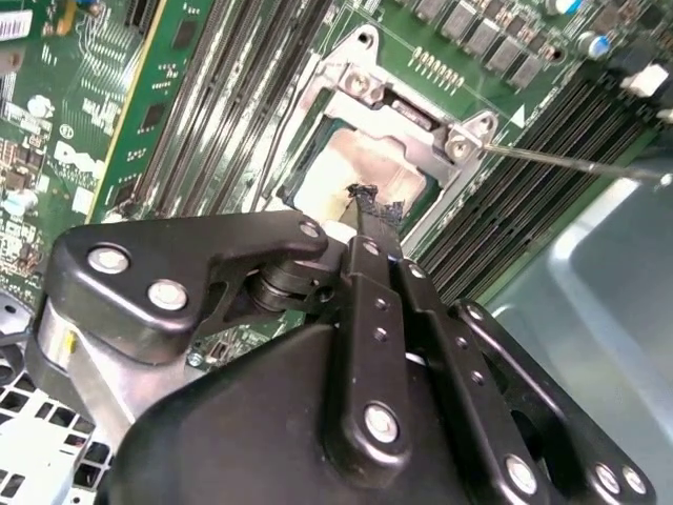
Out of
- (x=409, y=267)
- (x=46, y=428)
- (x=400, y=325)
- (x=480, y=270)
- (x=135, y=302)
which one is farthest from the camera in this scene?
(x=46, y=428)

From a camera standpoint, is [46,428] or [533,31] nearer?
[533,31]

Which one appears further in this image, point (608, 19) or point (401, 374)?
point (608, 19)

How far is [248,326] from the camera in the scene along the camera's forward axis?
219mm

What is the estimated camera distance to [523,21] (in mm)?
142

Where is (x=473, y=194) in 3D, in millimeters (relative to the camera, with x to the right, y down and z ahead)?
(59, -24, 177)

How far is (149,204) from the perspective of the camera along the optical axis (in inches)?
6.90

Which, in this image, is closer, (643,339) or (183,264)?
(183,264)

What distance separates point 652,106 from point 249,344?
205mm

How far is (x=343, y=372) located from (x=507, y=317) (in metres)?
0.151

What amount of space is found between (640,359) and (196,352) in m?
0.200

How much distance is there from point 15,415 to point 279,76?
0.233 meters

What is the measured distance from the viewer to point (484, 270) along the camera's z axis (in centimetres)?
19.8

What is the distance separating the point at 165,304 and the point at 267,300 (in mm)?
42

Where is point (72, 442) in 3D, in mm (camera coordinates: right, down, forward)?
(-148, 108, 232)

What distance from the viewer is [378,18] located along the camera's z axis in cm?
14.2

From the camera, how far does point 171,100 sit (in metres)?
0.150

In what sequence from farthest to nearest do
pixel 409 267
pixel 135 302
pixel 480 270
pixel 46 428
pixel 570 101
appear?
1. pixel 46 428
2. pixel 480 270
3. pixel 570 101
4. pixel 409 267
5. pixel 135 302

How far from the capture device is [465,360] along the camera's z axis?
88 millimetres

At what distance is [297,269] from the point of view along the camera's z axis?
10.7cm

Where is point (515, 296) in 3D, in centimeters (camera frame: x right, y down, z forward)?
(8.6, 2.2, 19.7)

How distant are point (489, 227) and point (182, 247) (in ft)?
0.467

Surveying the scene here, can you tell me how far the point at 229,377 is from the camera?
2.62 inches
